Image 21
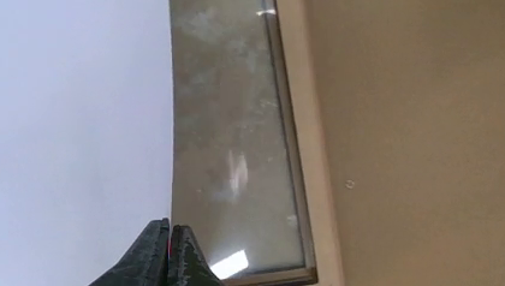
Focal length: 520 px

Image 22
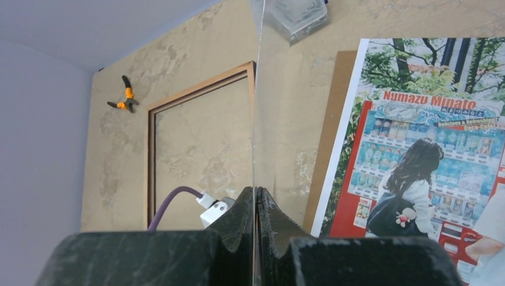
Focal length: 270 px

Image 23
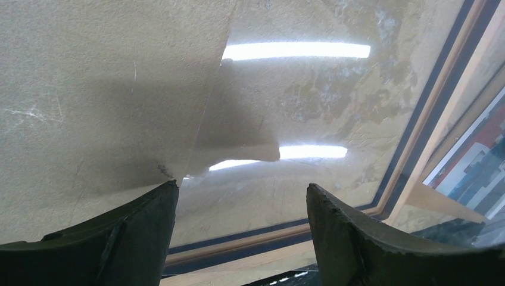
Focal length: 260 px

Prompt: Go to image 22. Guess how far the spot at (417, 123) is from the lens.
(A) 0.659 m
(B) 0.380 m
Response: (B)

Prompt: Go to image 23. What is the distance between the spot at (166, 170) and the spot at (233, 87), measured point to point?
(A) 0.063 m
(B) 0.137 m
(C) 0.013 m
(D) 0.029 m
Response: (A)

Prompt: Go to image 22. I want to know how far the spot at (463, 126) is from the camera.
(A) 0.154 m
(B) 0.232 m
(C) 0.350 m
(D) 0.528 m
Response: (C)

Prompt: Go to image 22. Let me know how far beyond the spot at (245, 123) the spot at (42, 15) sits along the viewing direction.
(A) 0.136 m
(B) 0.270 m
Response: (A)

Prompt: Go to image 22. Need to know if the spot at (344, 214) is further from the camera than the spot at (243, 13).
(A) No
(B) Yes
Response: (A)

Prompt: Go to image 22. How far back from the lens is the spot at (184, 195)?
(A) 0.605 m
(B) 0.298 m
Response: (A)

